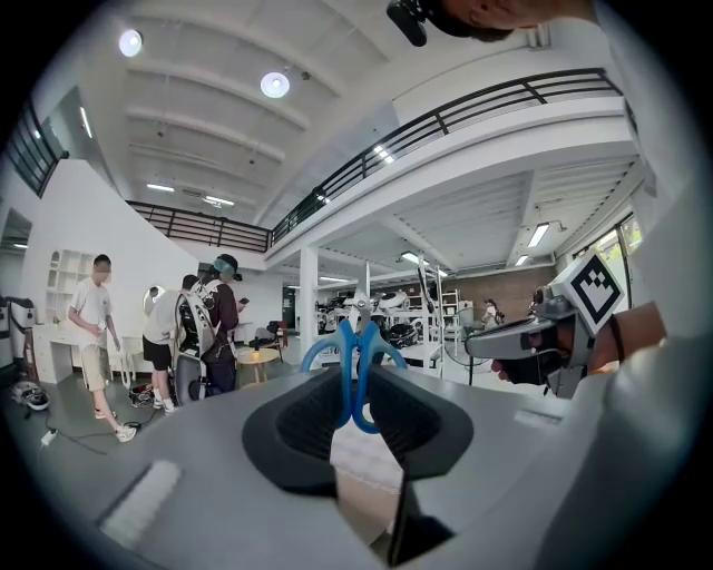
the spot at pixel (x=339, y=187) depth	9.1 ft
Euclidean the spot at pixel (x=308, y=307)–the spot at pixel (x=350, y=185)	7.5 ft
depth reading for the spot at pixel (x=312, y=287)	9.3 ft
range the spot at pixel (x=225, y=264) to the spot at pixel (x=339, y=187)	7.9 ft
farther target (the spot at pixel (x=431, y=308), the spot at pixel (x=225, y=264))	the spot at pixel (x=431, y=308)
the spot at pixel (x=308, y=307) observed depth	9.0 ft
